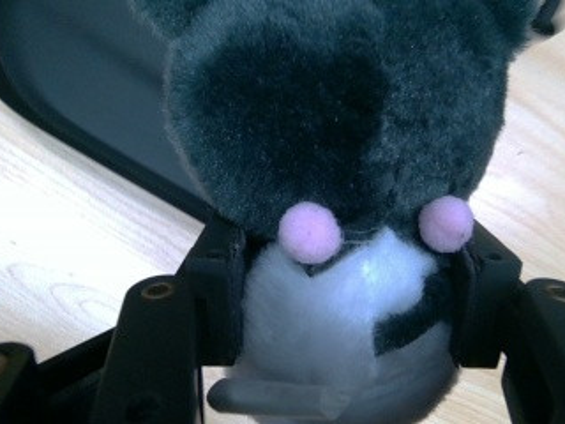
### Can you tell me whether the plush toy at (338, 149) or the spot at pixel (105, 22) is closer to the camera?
The plush toy at (338, 149)

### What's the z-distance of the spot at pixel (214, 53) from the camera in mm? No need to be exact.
73 mm

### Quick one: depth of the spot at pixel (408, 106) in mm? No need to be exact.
72 mm

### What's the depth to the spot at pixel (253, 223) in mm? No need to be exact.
83 mm

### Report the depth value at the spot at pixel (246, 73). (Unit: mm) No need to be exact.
73 mm

